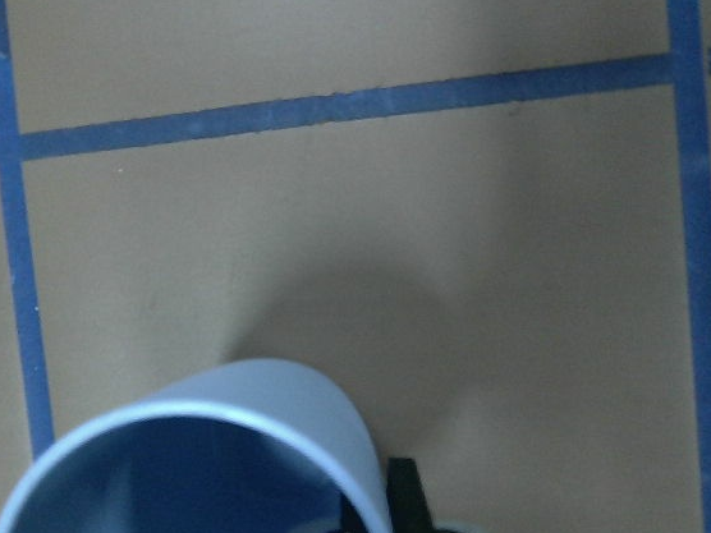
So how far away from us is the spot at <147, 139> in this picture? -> 214 mm.
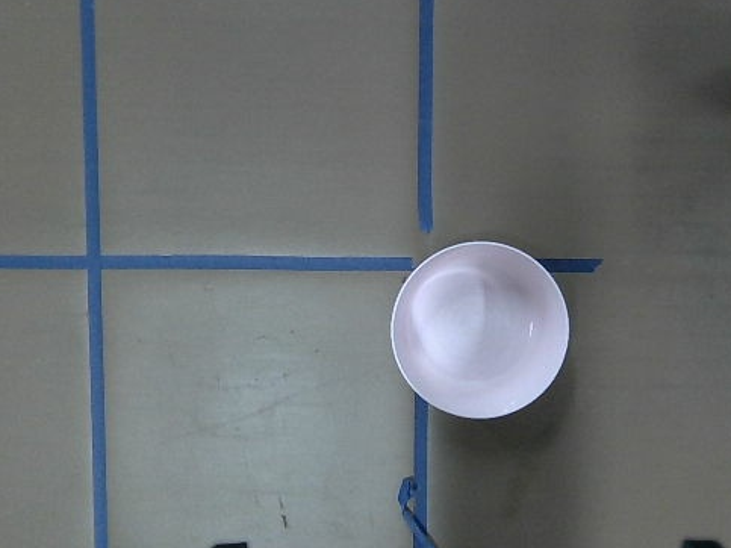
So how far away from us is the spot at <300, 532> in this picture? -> 531 mm.
